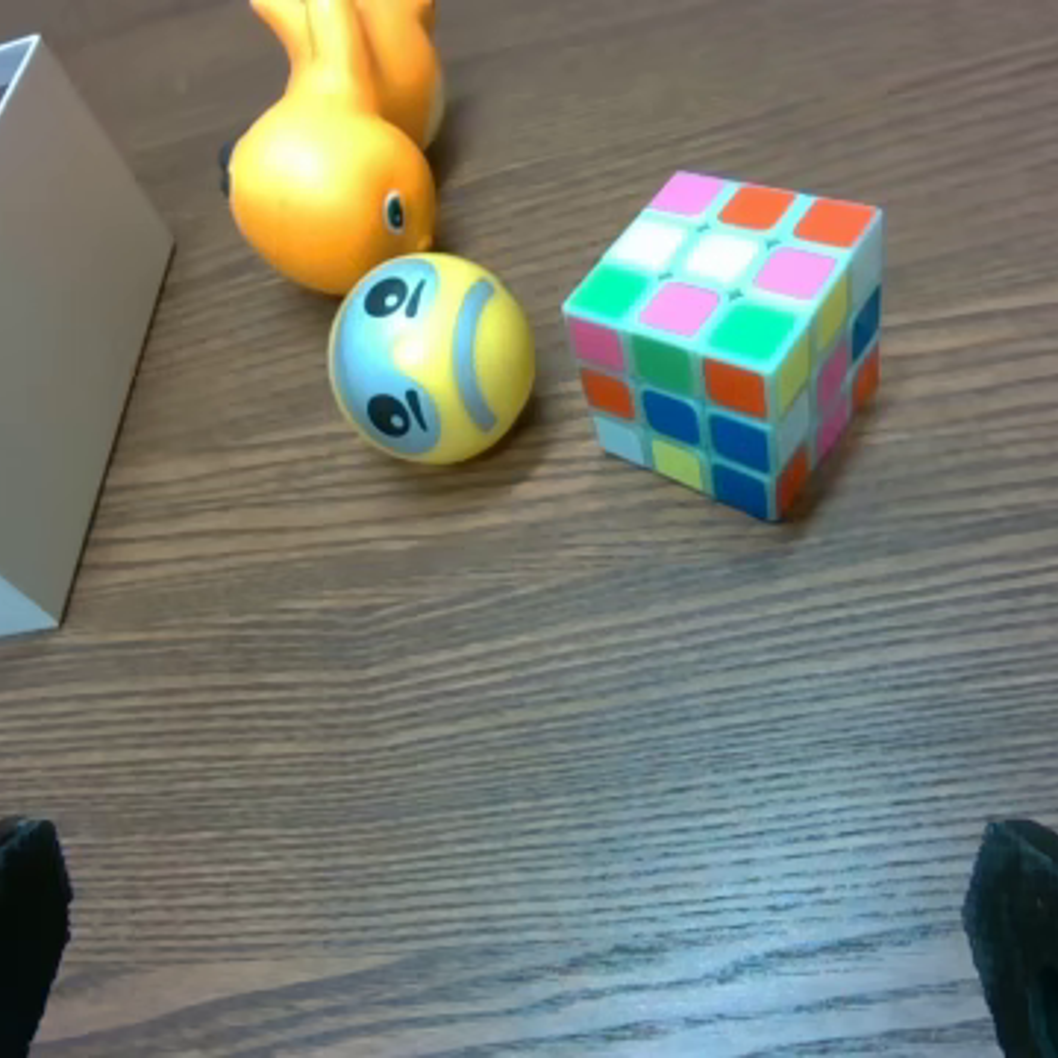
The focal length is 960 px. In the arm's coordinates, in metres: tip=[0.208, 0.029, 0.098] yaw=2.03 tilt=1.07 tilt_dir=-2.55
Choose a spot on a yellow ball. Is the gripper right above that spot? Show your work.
Yellow ball: at (430, 339)
Spot straight below the gripper: (645, 1037)
Error right in the image ≈ -0.036 m
Error up in the image ≈ 0.152 m
Image right, in the arm's axes = (cos(yaw), sin(yaw)) = (cos(2.03), sin(2.03)) = (-0.443, 0.896)
Image up, in the arm's axes = (-sin(yaw), cos(yaw)) = (-0.896, -0.443)
Move = error right × image right + error up × image up = -0.036 × (-0.443, 0.896) + 0.152 × (-0.896, -0.443) = (-0.120, -0.100) m
New position = tip + move = (0.208, 0.029) + (-0.120, -0.100) = (0.088, -0.071) m
Distance to move = √((-0.120)² + (-0.100)²) = 0.156 m
Lined up (within 0.02 m)? 0.156 ≥ 0.02, so no
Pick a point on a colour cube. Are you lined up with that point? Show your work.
Colour cube: at (724, 312)
Spot straight below the gripper: (645, 1037)
Error right in the image ≈ 0.036 m
Error up in the image ≈ 0.135 m
Image right, in the arm's axes = (cos(yaw), sin(yaw)) = (cos(2.03), sin(2.03)) = (-0.443, 0.896)
Image up, in the arm's axes = (-sin(yaw), cos(yaw)) = (-0.896, -0.443)
Move = error right × image right + error up × image up = 0.036 × (-0.443, 0.896) + 0.135 × (-0.896, -0.443) = (-0.137, -0.028) m
New position = tip + move = (0.208, 0.029) + (-0.137, -0.028) = (0.071, 0.001) m
Distance to move = √((-0.137)² + (-0.028)²) = 0.140 m
Lined up (within 0.02 m)? 0.140 ≥ 0.02, so no
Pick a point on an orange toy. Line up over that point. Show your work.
Orange toy: at (324, 166)
Spot straight below the gripper: (645, 1037)
Error right in the image ≈ -0.077 m
Error up in the image ≈ 0.242 m
Image right, in the arm's axes = (cos(yaw), sin(yaw)) = (cos(2.03), sin(2.03)) = (-0.443, 0.896)
Image up, in the arm's axes = (-sin(yaw), cos(yaw)) = (-0.896, -0.443)
Move = error right × image right + error up × image up = -0.077 × (-0.443, 0.896) + 0.242 × (-0.896, -0.443) = (-0.183, -0.176) m
New position = tip + move = (0.208, 0.029) + (-0.183, -0.176) = (0.025, -0.147) m
Distance to move = √((-0.183)² + (-0.176)²) = 0.254 m
Lined up already (within 0.02 m)? 0.254 ≥ 0.02, so no
